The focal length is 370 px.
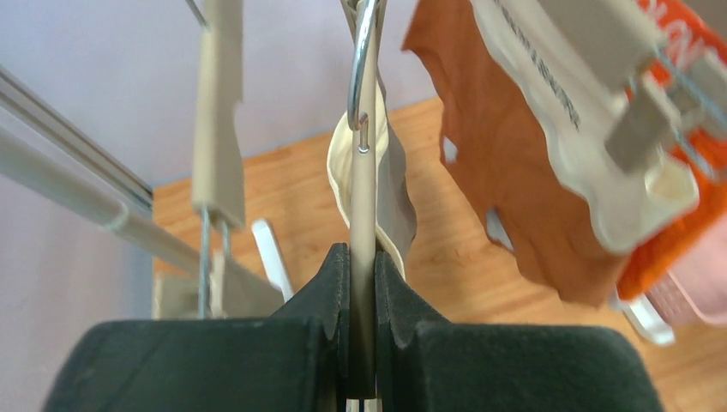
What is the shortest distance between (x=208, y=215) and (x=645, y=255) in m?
0.251

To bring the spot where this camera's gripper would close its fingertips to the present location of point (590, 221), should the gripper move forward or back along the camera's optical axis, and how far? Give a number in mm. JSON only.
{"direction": "forward", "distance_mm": 82}

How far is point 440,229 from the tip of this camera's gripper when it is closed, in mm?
483

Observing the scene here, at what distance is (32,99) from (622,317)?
2.922 feet

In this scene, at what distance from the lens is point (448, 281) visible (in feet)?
1.883

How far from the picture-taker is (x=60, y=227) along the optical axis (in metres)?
0.527

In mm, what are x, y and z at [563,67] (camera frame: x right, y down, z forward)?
(103, -76, 195)

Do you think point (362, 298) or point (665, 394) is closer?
point (362, 298)

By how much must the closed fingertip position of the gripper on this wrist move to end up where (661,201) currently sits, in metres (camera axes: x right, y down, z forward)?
(0.121, -0.022, 0.001)

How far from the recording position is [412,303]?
0.090 metres

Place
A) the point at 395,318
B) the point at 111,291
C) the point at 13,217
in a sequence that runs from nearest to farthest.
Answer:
the point at 395,318
the point at 13,217
the point at 111,291

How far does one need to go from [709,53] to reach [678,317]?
0.473 metres

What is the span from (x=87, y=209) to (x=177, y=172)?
548mm

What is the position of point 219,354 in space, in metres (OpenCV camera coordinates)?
(-0.013, 0.013, 0.033)

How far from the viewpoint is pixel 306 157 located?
0.728 metres

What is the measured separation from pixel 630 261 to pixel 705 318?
0.996 ft

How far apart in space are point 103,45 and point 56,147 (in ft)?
0.605

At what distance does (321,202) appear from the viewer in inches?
26.54

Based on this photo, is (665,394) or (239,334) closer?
(239,334)

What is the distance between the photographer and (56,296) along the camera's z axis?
485mm

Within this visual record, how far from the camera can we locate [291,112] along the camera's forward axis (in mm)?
687

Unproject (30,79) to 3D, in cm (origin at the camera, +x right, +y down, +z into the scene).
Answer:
(-46.9, -18.0, 50.6)

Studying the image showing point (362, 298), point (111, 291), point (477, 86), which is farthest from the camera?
point (111, 291)

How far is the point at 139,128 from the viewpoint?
2.042 feet

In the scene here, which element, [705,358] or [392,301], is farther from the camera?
[705,358]

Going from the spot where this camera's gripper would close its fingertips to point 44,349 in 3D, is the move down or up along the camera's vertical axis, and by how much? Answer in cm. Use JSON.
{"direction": "down", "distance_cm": 15.2}

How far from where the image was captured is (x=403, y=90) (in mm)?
723
